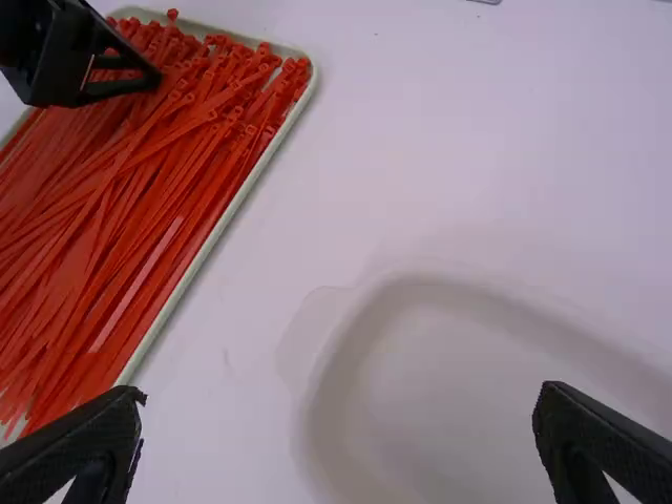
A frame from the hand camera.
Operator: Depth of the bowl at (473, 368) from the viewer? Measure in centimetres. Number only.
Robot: 24.0
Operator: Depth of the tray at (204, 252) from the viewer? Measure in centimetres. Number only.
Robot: 29.9
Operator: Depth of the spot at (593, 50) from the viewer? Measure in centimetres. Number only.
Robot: 30.4
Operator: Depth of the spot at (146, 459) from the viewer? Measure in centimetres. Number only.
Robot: 26.4
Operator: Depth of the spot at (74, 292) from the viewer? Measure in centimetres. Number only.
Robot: 30.2
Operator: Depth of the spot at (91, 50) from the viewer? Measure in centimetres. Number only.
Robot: 27.3
